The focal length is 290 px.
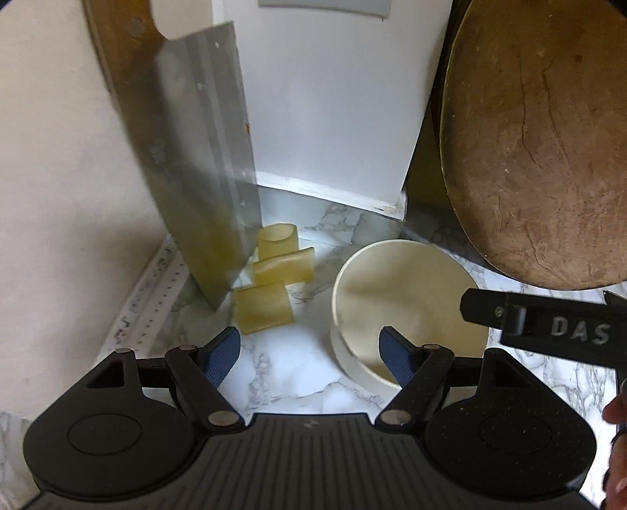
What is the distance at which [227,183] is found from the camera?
0.196 meters

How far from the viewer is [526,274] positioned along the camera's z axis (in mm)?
248

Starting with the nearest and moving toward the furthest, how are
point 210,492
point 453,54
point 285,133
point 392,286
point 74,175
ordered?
point 210,492
point 74,175
point 453,54
point 285,133
point 392,286

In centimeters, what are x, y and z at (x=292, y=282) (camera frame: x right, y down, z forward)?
(-1.5, 1.8, 24.2)

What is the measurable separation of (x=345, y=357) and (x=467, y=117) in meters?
0.166

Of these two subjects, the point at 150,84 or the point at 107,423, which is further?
the point at 150,84

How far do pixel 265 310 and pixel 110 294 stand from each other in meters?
0.119

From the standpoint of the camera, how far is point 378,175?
0.214 metres

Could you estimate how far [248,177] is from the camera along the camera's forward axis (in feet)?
0.723

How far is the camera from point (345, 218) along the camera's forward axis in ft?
0.809

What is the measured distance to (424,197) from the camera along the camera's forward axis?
30.0 cm

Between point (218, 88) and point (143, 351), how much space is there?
166 mm

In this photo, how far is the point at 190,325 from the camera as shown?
0.213 m

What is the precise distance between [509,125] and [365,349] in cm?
19.2

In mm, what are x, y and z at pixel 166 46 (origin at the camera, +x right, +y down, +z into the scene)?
(-65, -97, 94)

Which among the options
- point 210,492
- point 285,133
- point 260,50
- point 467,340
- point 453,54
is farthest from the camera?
point 285,133

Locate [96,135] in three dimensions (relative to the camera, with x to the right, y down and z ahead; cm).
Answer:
(-9.7, -5.7, 9.7)

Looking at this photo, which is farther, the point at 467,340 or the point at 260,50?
the point at 467,340

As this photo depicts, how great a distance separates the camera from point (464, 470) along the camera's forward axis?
1.53 inches

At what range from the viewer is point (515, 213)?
19.2 centimetres

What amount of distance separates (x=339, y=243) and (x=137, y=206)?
7.07 inches

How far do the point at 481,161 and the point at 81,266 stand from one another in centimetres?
24.4
